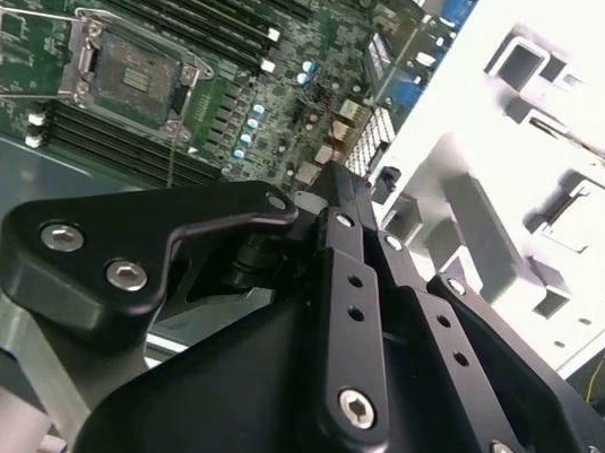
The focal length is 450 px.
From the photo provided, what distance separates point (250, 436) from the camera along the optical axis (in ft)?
0.21

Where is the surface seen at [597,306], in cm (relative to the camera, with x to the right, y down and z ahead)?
(30.9, 8.4, 46.3)

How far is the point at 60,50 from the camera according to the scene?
0.33 metres

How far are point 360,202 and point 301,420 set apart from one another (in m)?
0.09

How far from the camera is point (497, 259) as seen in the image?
29.3 centimetres

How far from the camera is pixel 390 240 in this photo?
13.0 centimetres

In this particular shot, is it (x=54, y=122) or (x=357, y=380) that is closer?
(x=357, y=380)

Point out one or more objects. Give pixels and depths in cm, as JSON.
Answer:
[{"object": "socket", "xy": [136, 68], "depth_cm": 32.8}]

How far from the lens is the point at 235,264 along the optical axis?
0.11 m

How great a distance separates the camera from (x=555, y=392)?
0.300 ft

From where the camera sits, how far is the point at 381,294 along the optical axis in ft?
0.37

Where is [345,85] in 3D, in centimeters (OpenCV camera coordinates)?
(3.2, -10.5, 32.9)

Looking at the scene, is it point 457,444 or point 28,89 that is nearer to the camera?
point 457,444

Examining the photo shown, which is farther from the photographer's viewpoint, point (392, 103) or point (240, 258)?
point (392, 103)

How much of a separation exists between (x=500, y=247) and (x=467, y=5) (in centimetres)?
17.1

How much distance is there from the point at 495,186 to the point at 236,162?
0.22m

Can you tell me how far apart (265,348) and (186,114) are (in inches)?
11.80

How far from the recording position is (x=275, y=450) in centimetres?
6.3
